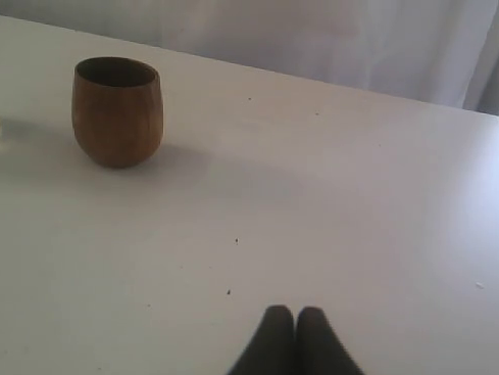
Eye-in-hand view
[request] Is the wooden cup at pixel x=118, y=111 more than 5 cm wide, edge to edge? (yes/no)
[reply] yes
